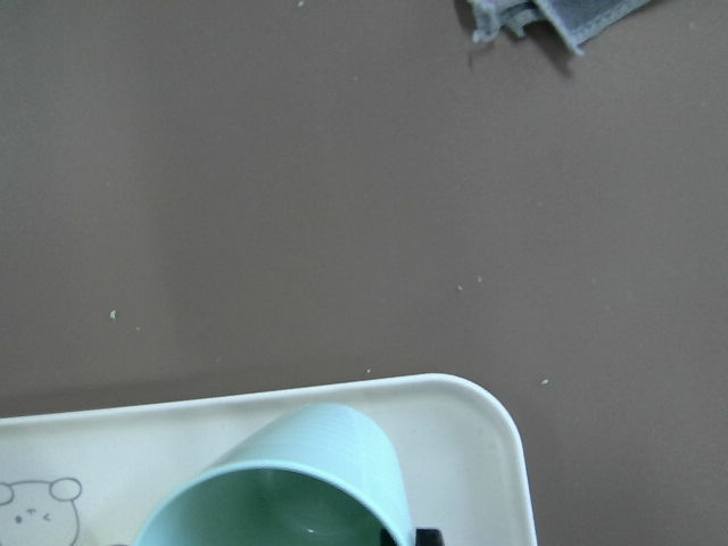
Operator: Depth estimate for the point at (x=684, y=528), please. I need it in inches. Answer in JSON.
Robot: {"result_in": 8.5}
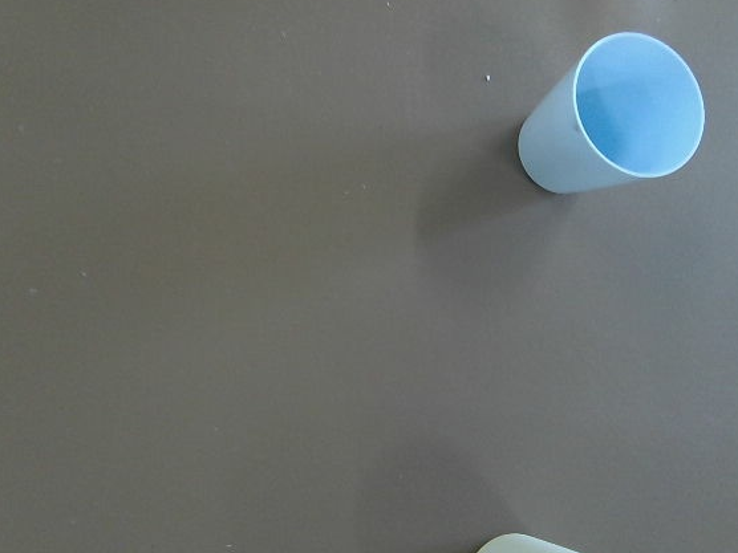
Operator: Depth estimate for the point at (x=167, y=186), please. I need it in inches. Answer in JSON.
Robot: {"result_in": 12.1}
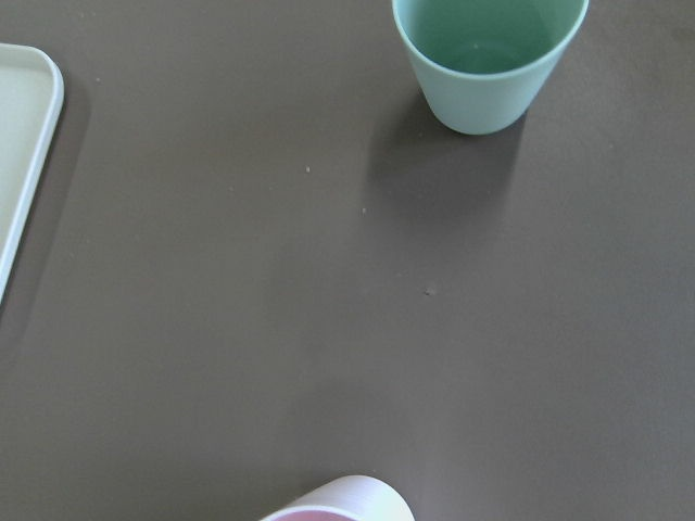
Operator: Depth estimate for the point at (x=265, y=450), please. I need it in inches. Answer in JSON.
Robot: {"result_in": 10.7}
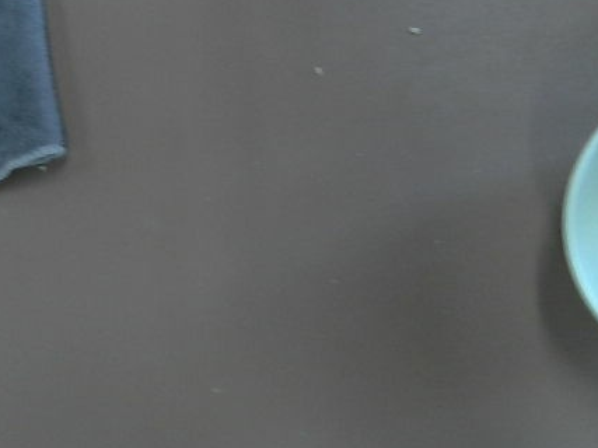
Operator: Depth estimate for the point at (x=219, y=137), please. I need it in inches. Answer in JSON.
Robot: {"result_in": 14.8}
